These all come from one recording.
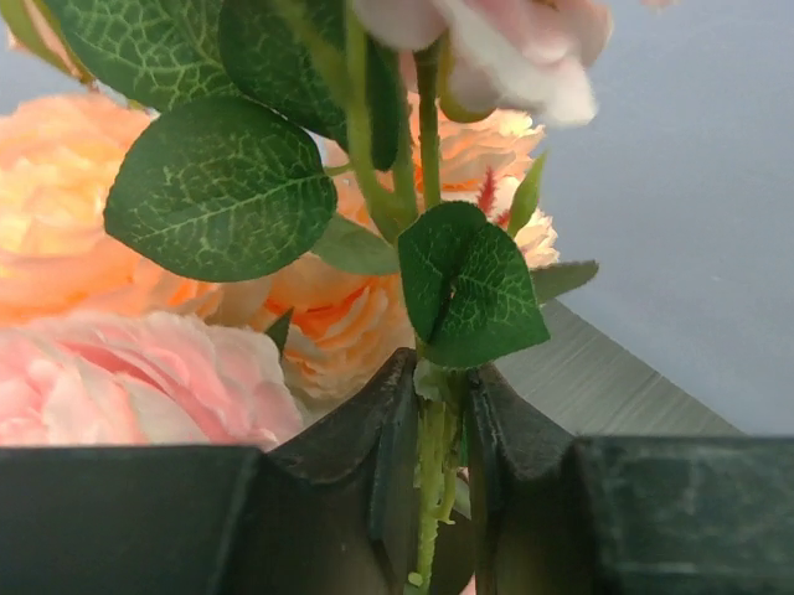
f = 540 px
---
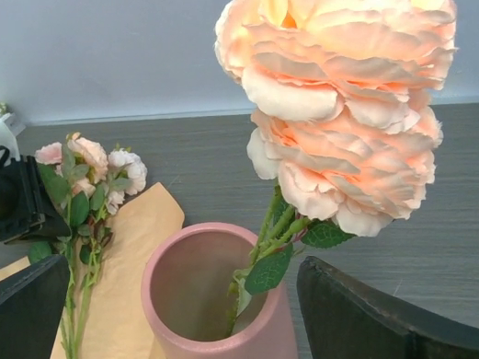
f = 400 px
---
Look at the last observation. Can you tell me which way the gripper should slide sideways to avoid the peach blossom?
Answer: left
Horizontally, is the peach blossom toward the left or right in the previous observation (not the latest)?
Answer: left
